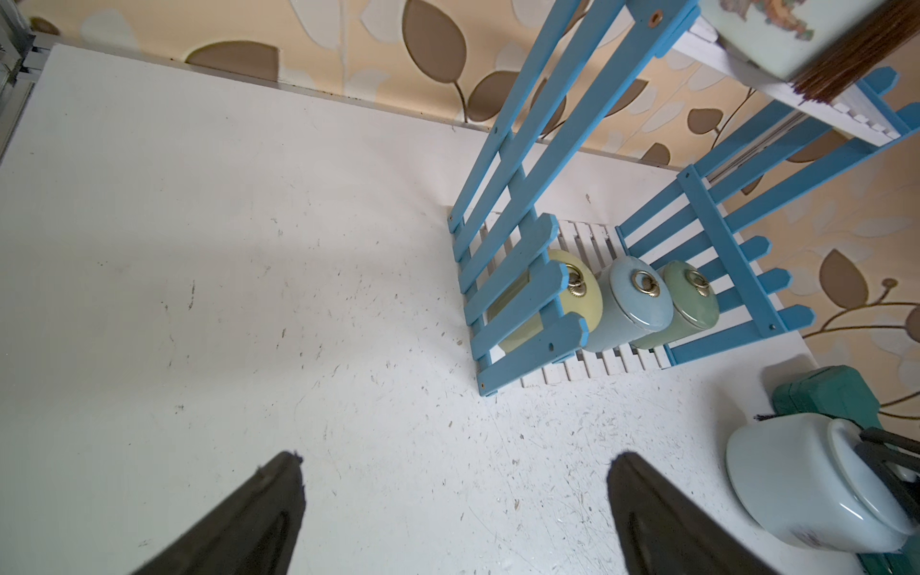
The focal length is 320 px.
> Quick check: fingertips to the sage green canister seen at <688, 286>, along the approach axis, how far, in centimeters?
About 25.1 cm.
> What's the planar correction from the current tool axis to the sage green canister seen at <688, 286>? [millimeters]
Right: 252 mm, down: 71 mm.
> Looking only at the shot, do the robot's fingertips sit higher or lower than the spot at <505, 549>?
Higher.
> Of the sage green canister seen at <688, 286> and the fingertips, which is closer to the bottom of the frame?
The fingertips.
